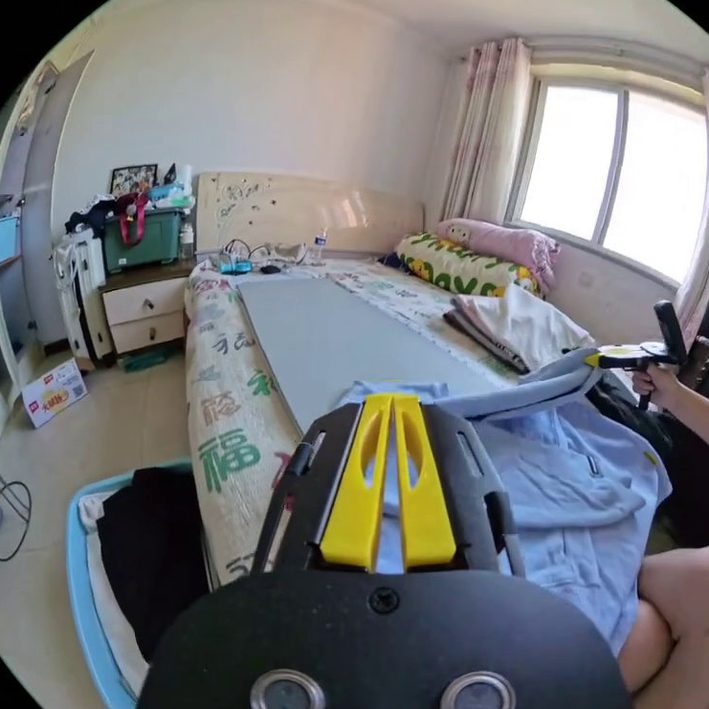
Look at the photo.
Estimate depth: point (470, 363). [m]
Around 0.66 meters

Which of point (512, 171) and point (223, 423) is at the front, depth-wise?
Point (223, 423)

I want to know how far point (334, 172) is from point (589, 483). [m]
Around 2.35 meters

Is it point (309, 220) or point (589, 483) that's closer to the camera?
Point (589, 483)

